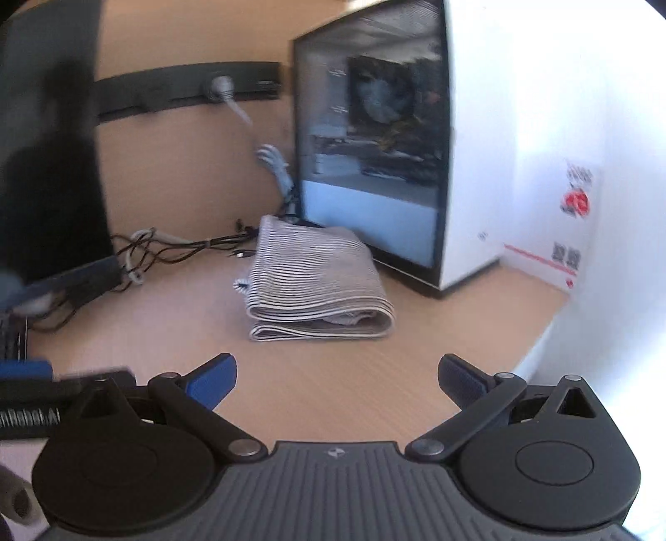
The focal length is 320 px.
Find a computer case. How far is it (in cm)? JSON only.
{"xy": [406, 125], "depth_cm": 38.8}
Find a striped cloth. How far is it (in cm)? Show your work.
Position in the image: (313, 282)
Endpoints: (247, 278), (378, 275)
Apparent span = √((378 − 247)² + (278 − 275)²) = 131 px
Actual span ≈ 16.0 cm
Distance from the camera = focal length × actual span ÷ apparent span = 320 × 16.0 ÷ 131 = 39.1 cm
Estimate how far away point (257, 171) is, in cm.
64.8
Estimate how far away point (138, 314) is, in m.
0.402
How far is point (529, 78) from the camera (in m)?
0.373
